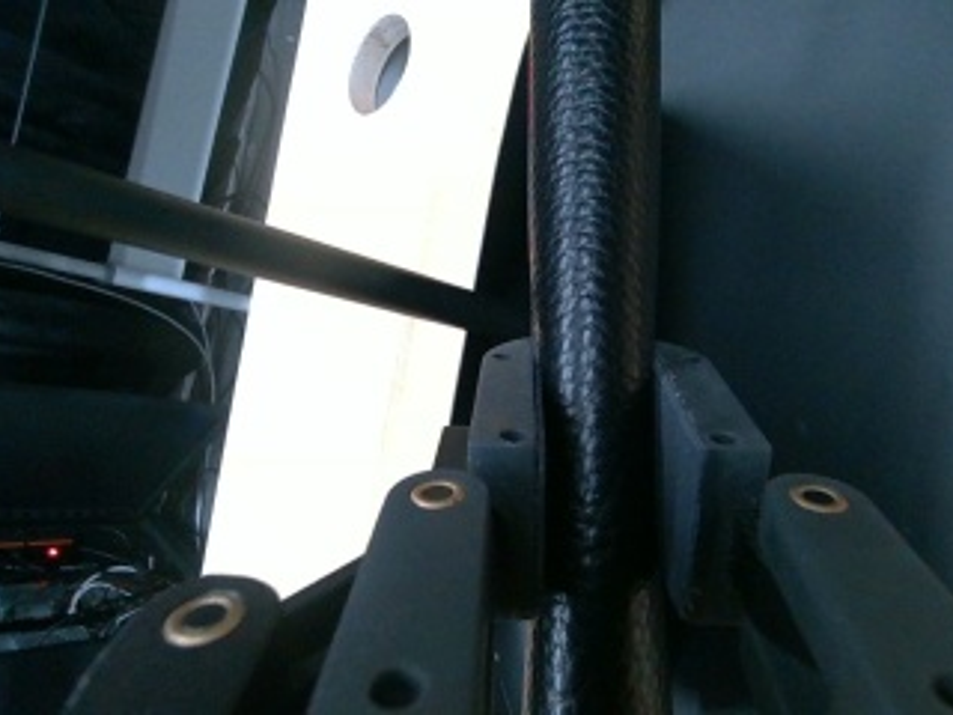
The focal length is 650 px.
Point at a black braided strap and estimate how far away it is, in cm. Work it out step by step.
Pixel: (594, 37)
Edge pixels: (538, 356), (651, 355)
Size in the image = √((651 - 538)² + (356 - 355)²) = 113 px
True size ≈ 1.7 cm
Distance from the camera = focal length × true size / size in the image = 650 × 1.7 / 113 = 9.8 cm
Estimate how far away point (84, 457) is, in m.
1.386
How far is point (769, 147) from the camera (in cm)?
18.0
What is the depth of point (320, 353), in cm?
31.4
